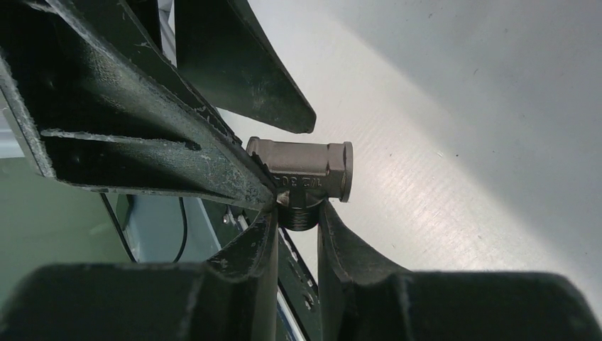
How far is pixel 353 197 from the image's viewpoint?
24.3cm

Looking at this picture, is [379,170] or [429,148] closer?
[429,148]

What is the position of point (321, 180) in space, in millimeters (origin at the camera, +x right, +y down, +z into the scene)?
(7, 4, 124)

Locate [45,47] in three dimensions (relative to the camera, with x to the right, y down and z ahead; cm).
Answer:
(-7.7, -3.7, 9.0)

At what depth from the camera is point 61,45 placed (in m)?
0.09

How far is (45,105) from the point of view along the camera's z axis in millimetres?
97

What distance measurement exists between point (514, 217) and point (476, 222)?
0.063 feet

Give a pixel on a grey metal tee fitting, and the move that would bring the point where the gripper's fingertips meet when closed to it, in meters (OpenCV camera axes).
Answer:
(305, 172), offset (0.002, -0.016, -0.027)

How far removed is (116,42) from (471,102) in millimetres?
175

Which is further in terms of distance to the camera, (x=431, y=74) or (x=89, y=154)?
(x=431, y=74)

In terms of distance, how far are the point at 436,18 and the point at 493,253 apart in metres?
0.14

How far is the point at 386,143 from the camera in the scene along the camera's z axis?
219 millimetres

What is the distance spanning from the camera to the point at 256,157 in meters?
0.12

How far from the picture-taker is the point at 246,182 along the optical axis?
11.5cm

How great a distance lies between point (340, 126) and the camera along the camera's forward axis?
0.25 metres

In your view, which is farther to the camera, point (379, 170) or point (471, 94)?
point (379, 170)

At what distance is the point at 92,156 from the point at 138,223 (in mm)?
690

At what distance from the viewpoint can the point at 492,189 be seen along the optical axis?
169 mm
